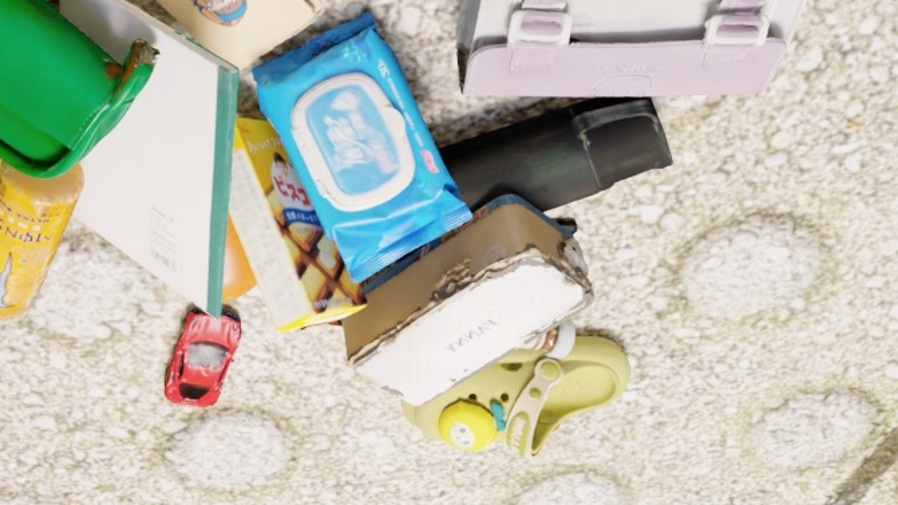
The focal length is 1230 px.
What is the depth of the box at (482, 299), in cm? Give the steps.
Edges: (370, 380), (570, 233)
Physical size ≈ 17.2 cm
Apparent size = sqrt((570 - 370)^2 + (380 - 233)^2) = 248 px
Distance from the camera = focal length * physical size / apparent size = 1230 * 17.2 / 248 = 85.3 cm
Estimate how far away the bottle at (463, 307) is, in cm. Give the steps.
Edges: (344, 330), (590, 286)
Physical size ≈ 19.2 cm
Apparent size = sqrt((590 - 344)^2 + (330 - 286)^2) = 250 px
Distance from the camera = focal length * physical size / apparent size = 1230 * 19.2 / 250 = 94.5 cm
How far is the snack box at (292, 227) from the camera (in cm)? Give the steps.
Edges: (237, 119), (337, 321)
Physical size ≈ 14.8 cm
Apparent size = sqrt((337 - 237)^2 + (321 - 119)^2) = 225 px
Distance from the camera = focal length * physical size / apparent size = 1230 * 14.8 / 225 = 80.9 cm
